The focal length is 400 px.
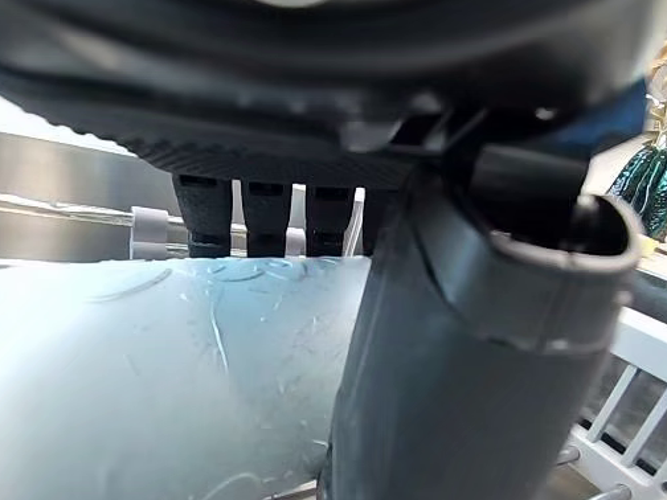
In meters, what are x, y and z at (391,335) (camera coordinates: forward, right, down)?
(0.061, 0.009, 0.013)

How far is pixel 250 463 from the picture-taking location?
0.279ft

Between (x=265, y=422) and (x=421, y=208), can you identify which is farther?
(x=265, y=422)

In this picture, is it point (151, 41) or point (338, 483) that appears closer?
point (151, 41)

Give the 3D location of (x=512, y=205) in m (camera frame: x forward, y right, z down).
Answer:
(0.059, 0.026, -0.006)

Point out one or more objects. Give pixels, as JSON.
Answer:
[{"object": "pale cup", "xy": [156, 404]}]

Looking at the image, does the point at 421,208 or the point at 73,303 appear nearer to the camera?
the point at 421,208

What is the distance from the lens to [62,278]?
98 mm

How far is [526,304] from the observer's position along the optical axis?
5.3cm

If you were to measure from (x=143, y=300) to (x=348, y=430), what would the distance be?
0.057 meters

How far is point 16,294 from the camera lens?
0.304 ft

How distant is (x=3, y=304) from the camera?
0.090 metres

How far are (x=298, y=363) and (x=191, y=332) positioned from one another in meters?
0.026

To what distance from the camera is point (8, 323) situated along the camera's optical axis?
0.087 m

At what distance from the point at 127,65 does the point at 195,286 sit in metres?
0.057

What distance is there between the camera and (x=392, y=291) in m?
0.061

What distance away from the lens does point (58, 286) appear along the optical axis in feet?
0.313

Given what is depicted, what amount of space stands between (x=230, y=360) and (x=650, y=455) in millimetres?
229
